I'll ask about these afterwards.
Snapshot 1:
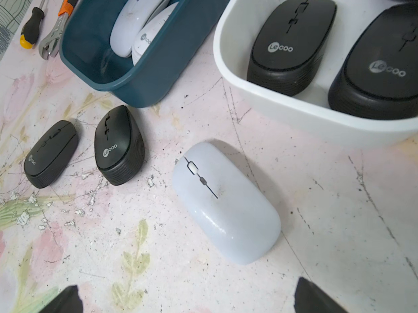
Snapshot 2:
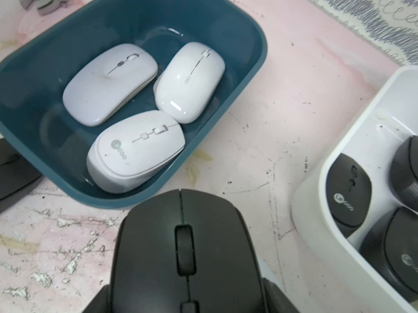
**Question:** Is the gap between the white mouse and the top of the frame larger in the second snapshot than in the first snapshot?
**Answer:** No.

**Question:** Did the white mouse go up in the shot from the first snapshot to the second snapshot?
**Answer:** Yes.

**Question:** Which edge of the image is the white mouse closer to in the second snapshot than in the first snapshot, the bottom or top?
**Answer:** Top.

